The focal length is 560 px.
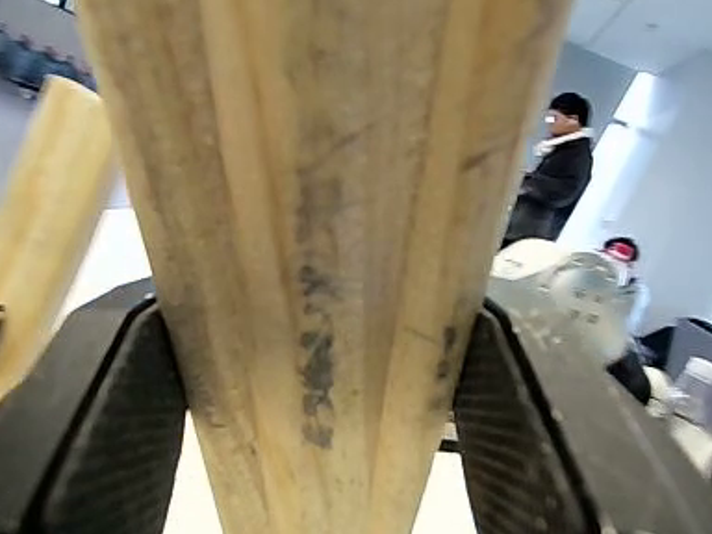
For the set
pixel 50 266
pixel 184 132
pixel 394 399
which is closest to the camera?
pixel 184 132

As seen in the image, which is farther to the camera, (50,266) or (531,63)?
(50,266)

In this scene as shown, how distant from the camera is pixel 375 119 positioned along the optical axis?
6.0 centimetres

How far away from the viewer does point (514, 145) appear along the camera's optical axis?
2.57 inches

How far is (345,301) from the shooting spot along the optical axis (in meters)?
0.071

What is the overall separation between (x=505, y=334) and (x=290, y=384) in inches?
1.20

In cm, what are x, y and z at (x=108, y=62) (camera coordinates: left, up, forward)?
(2.7, 2.2, 5.9)

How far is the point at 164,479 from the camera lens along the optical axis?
0.079 meters

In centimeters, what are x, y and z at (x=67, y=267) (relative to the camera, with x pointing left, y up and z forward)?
(11.0, 0.0, 21.0)

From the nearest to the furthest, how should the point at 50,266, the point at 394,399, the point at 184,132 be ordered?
the point at 184,132 < the point at 394,399 < the point at 50,266

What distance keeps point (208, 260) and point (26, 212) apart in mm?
171

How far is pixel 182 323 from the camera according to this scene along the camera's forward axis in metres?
0.075

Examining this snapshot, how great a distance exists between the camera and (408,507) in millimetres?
107

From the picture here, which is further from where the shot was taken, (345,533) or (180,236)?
(345,533)

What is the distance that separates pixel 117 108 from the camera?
0.199 ft

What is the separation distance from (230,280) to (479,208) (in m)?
0.031

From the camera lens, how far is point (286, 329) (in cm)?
7.4

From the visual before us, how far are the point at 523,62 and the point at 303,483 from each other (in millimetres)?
74

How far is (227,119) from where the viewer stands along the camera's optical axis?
59 mm

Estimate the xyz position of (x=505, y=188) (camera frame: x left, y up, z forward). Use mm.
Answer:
(-18, 10, 68)

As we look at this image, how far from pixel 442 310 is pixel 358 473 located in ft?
0.127

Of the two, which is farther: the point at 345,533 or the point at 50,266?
the point at 50,266

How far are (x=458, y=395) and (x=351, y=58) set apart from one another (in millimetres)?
52
